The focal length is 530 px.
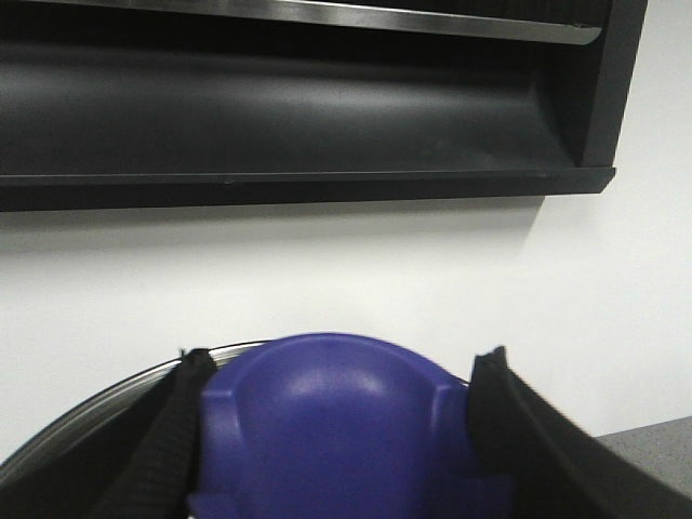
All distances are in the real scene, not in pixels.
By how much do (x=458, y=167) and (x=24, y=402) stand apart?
372mm

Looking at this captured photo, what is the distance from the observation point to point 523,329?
54.8 centimetres

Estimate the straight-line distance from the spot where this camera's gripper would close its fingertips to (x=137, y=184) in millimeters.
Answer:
255

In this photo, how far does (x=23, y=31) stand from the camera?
0.328 meters

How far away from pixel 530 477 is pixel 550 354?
21.28 inches

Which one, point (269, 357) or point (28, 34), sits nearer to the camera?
point (269, 357)

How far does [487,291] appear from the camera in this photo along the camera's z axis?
0.522 meters

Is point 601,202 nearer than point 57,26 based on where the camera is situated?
No

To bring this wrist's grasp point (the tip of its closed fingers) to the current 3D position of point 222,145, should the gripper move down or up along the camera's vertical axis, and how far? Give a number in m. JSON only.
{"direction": "up", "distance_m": 0.095}

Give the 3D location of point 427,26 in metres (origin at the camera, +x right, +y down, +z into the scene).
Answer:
(0.056, -0.146, 0.369)

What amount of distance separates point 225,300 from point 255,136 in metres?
0.143

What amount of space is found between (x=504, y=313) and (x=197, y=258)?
0.998ft

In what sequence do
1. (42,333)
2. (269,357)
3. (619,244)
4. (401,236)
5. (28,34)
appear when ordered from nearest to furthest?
(269,357)
(28,34)
(42,333)
(401,236)
(619,244)

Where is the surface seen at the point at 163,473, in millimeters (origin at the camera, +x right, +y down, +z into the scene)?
(-23, 30, 69)

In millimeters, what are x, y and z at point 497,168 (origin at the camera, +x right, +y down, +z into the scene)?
(120, -55, 423)

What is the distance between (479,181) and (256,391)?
33.6 cm

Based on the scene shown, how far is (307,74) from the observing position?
390 millimetres

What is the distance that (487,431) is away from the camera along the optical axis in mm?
85

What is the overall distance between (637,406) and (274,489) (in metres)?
0.659

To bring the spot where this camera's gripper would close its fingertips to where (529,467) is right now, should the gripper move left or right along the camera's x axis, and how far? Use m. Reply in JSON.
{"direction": "right", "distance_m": 0.025}

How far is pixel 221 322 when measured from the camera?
17.23 inches

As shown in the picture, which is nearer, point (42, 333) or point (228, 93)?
point (228, 93)

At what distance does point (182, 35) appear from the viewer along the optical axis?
359 mm

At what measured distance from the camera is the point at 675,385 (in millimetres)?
649

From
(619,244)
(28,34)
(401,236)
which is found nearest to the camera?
(28,34)

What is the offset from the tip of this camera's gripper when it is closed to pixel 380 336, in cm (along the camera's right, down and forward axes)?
(3.1, 5.8, 37.6)

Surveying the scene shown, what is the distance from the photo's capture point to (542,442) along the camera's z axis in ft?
0.255
